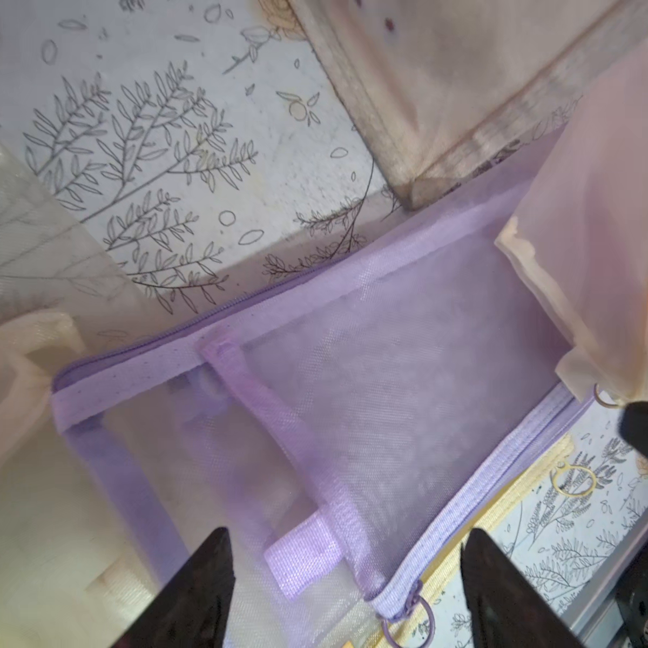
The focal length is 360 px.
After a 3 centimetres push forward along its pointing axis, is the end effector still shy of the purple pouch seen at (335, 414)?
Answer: Yes
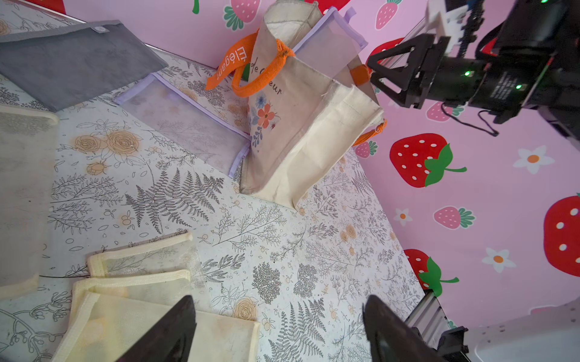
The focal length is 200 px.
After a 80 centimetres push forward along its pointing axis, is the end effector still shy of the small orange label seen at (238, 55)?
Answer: No
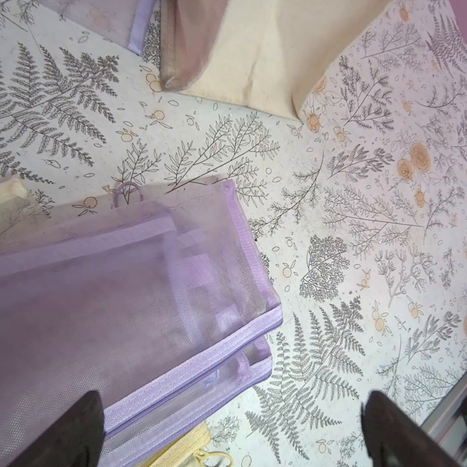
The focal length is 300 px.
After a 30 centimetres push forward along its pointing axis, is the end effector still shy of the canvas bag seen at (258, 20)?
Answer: No
